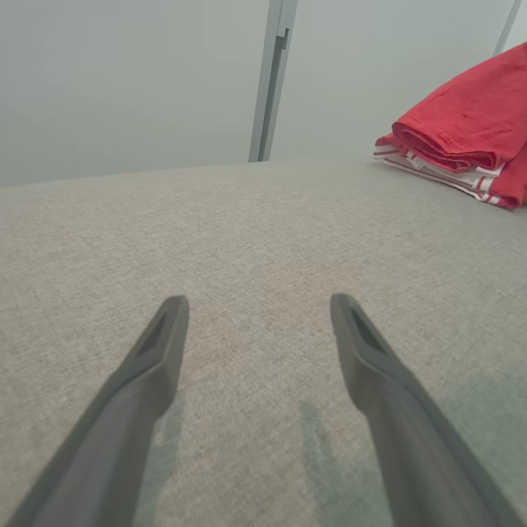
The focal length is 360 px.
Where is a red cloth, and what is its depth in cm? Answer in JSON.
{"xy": [478, 125], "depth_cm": 41.2}
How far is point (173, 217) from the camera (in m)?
0.245
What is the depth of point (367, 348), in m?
0.084
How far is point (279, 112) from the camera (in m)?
0.785
